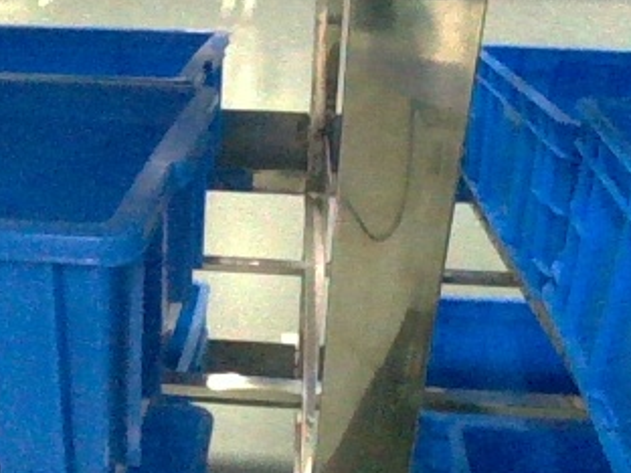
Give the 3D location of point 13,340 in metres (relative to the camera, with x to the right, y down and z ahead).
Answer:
(-0.150, 0.052, 0.398)

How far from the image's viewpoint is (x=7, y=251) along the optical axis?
370 millimetres

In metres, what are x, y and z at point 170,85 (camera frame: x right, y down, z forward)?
(-0.124, -0.129, 0.689)

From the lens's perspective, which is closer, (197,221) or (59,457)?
(59,457)

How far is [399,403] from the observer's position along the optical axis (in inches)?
12.27

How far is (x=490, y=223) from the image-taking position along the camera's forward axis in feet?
2.915

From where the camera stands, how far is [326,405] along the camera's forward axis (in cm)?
31.4

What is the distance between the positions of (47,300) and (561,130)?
42.3 cm

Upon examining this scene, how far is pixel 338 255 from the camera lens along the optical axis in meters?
0.274

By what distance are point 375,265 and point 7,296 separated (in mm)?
203

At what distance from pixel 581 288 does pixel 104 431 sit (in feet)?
1.141

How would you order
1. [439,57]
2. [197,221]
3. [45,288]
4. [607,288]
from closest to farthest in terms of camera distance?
[439,57] < [45,288] < [607,288] < [197,221]

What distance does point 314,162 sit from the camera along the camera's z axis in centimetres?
102.3

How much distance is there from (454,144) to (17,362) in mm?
261

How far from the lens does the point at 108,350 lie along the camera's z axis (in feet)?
1.319

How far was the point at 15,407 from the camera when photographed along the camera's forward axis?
415mm
